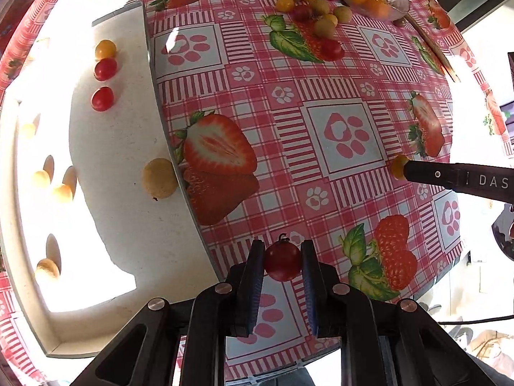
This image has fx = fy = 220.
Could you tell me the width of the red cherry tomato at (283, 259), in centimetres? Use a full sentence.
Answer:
Side to side, the width of the red cherry tomato at (283, 259) is about 2 centimetres.
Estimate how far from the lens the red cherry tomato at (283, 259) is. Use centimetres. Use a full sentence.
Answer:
The red cherry tomato at (283, 259) has a depth from the camera of 11 centimetres.
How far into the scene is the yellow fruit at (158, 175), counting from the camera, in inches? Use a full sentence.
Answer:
The camera is separated from the yellow fruit at (158, 175) by 5 inches.
